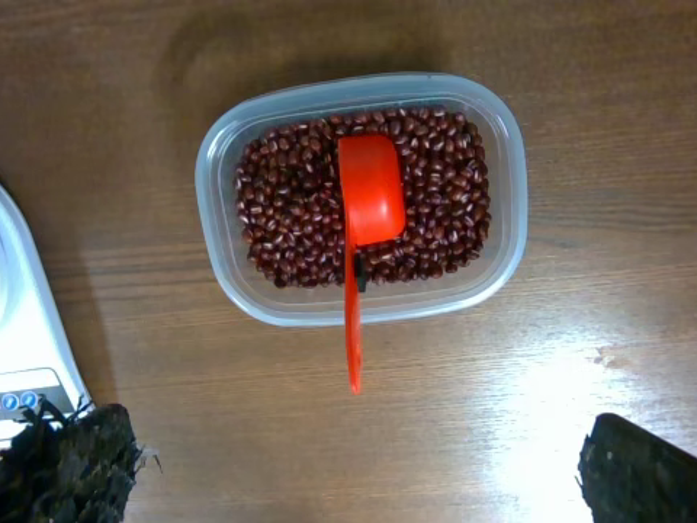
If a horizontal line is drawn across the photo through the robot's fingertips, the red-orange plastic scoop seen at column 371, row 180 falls above it.
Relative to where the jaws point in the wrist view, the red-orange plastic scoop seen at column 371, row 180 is 1.1 cm up.
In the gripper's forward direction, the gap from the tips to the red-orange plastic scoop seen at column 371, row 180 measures 15.5 cm.
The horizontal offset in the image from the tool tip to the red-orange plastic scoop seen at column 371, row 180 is 0.2 cm right.
